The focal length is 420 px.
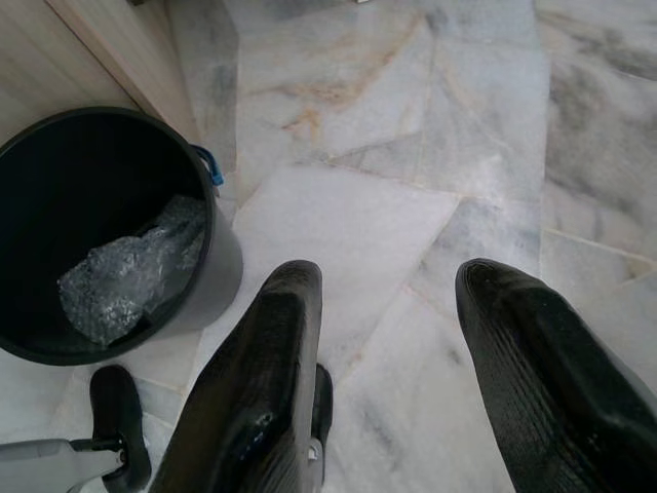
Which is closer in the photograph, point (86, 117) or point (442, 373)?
point (86, 117)

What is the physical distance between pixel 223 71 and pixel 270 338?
83.4 cm

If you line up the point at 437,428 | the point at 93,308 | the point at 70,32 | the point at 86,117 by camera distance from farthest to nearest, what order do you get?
1. the point at 437,428
2. the point at 93,308
3. the point at 86,117
4. the point at 70,32

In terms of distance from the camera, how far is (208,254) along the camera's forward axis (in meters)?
0.446

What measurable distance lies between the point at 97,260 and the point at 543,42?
0.873 metres

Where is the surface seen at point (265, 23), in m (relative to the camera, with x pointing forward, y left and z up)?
(0.814, 0.122, 0.427)

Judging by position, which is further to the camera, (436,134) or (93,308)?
(436,134)

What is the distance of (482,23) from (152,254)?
73.2cm

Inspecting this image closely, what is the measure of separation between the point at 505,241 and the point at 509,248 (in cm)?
1.3

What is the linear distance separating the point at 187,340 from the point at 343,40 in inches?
24.41

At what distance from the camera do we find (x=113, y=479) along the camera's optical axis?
24.25 inches

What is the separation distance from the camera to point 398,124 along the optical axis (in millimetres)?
757

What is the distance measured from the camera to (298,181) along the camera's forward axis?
74.0cm

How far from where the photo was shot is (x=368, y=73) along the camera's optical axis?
30.67 inches

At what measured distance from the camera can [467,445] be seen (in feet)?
2.137

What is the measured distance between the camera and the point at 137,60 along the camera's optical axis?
530 mm

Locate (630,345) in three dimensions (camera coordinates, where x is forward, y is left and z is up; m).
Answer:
(0.695, -0.513, -0.178)

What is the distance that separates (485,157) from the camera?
744 millimetres

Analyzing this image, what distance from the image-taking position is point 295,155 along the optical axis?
0.750 meters

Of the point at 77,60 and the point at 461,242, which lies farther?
the point at 461,242

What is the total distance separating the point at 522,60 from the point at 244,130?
541 mm

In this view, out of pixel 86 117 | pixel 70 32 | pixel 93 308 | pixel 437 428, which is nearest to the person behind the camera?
pixel 70 32

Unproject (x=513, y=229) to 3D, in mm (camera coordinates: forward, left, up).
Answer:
(721, -325, 19)
